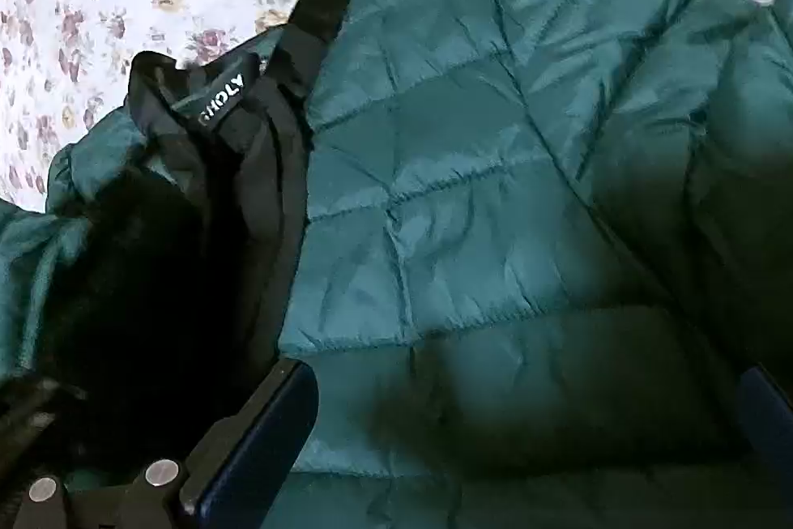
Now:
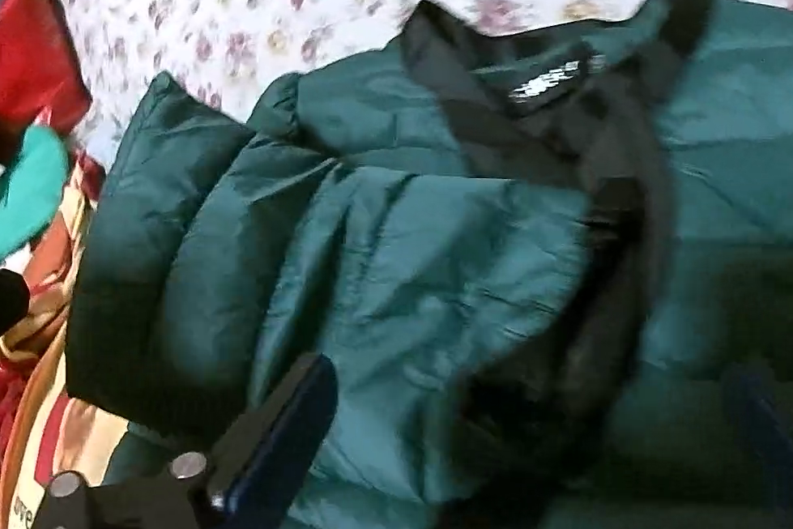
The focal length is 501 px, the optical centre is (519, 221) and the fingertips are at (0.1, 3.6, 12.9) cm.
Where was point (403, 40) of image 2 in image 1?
[129, 92]
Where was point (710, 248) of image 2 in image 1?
[339, 218]
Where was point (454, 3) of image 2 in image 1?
[176, 46]
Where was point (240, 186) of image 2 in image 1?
[3, 253]
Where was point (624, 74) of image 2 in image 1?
[277, 71]
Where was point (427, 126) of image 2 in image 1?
[148, 166]
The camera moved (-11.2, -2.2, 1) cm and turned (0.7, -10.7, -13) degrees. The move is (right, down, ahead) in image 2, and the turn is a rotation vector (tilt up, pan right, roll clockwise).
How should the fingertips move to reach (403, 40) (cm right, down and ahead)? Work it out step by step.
In image 1: (129, 92)
Lens distortion: too large to triangulate
Depth ≈ 28.0 cm
Right of the camera ≈ -7.0 cm
Down from the camera ≈ -10.9 cm
From the fingertips = (right, down, depth) - fingertips = (-7.0, -10.9, 28.0) - (0.1, 3.6, 12.9) = (-7.1, -14.5, 15.1) cm
Between the fingers? no
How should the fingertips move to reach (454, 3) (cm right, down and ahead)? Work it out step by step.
In image 1: (176, 46)
Lens distortion: too large to triangulate
Depth ≈ 31.6 cm
Right of the camera ≈ -4.4 cm
Down from the camera ≈ -14.8 cm
From the fingertips = (right, down, depth) - fingertips = (-4.4, -14.8, 31.6) - (0.1, 3.6, 12.9) = (-4.5, -18.4, 18.7) cm
Between the fingers? no
